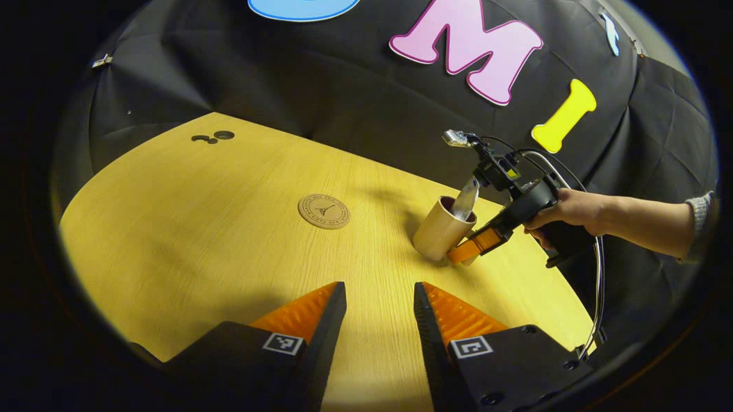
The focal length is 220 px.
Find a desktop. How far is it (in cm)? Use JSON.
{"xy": [219, 237], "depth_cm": 21.2}
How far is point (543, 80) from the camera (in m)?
0.449
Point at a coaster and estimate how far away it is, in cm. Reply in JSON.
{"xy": [324, 210], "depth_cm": 37.1}
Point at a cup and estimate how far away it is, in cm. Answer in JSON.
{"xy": [440, 235], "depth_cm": 35.0}
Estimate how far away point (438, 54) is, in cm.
42.5
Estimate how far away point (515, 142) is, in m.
0.596
